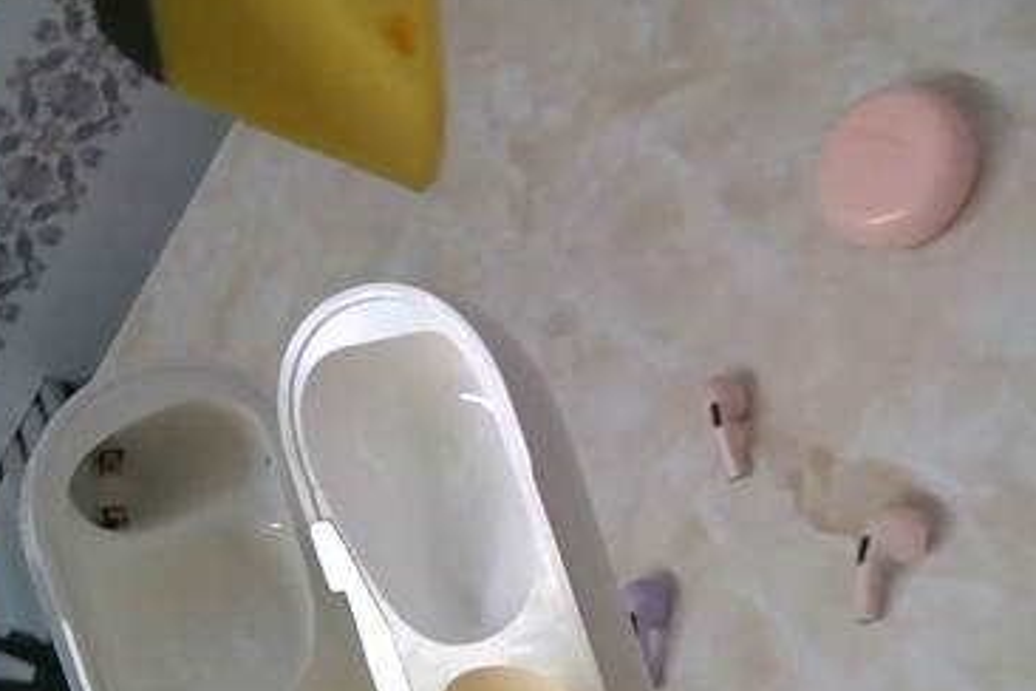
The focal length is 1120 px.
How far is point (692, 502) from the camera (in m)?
0.351
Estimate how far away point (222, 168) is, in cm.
67.3
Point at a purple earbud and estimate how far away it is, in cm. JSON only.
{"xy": [655, 593], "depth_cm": 34.2}
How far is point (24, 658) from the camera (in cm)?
51.6
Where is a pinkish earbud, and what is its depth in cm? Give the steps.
Location: (726, 395)
Edge pixels: (721, 374), (742, 477)
Apparent span = √((742 - 721)² + (477 - 374)²) = 105 px
True span ≈ 3.2 cm
Depth = focal length · true span / apparent span = 1120 · 3.2 / 105 = 34.1 cm
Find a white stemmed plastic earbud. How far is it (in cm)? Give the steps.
Location: (895, 539)
Edge pixels: (855, 598), (918, 507)
Apparent span = √((918 - 855)² + (598 - 507)²) = 111 px
True span ≈ 2.9 cm
Depth = focal length · true span / apparent span = 1120 · 2.9 / 111 = 29.3 cm
